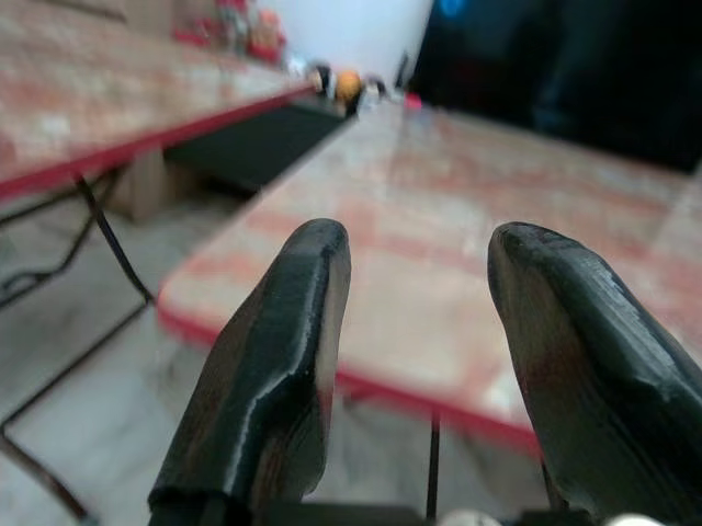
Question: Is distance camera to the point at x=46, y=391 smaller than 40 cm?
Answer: No.

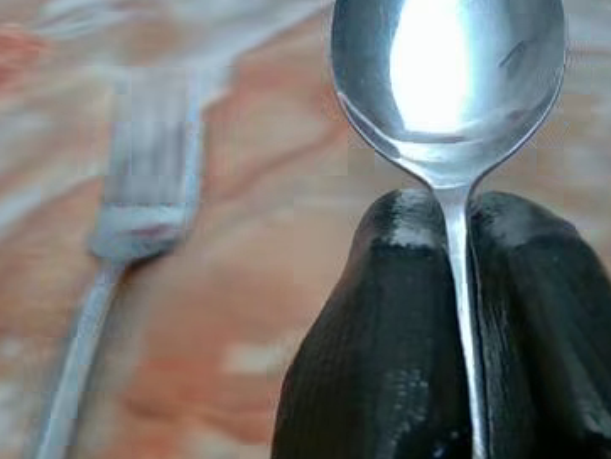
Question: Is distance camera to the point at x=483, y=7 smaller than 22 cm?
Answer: Yes.

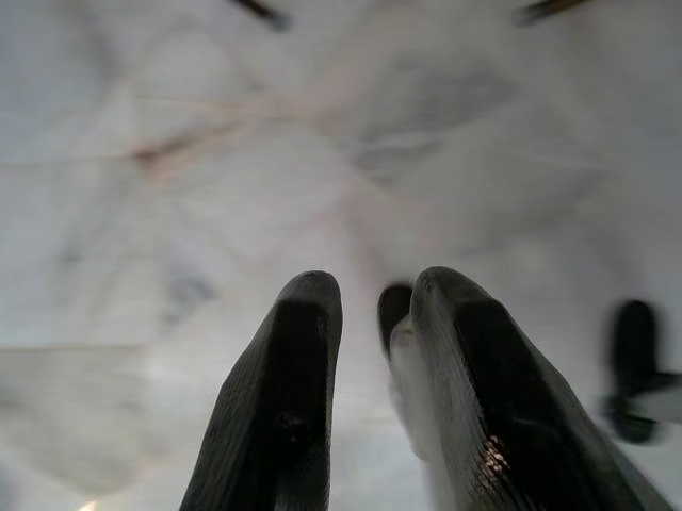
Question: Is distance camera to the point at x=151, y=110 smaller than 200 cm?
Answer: Yes.

